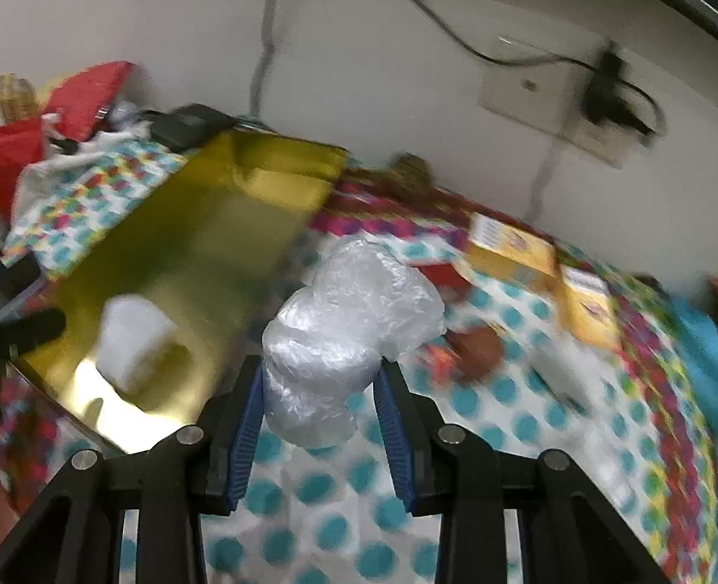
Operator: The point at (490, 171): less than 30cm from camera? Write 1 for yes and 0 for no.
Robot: 0
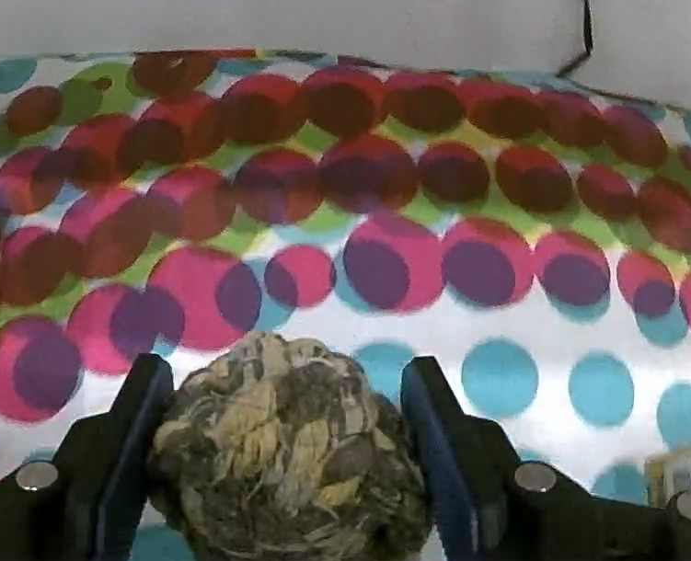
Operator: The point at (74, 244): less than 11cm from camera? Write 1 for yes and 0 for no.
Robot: 0
